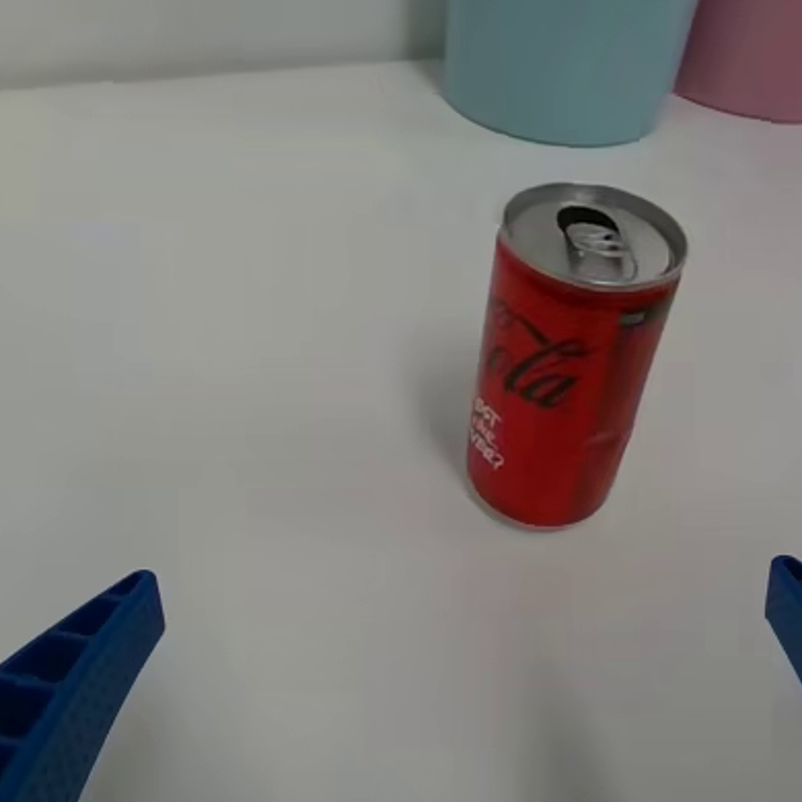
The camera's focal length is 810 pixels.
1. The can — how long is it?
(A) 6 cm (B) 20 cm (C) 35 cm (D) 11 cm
(D) 11 cm
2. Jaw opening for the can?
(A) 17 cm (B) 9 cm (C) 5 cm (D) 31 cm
(C) 5 cm
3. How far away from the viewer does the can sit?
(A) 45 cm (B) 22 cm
(B) 22 cm
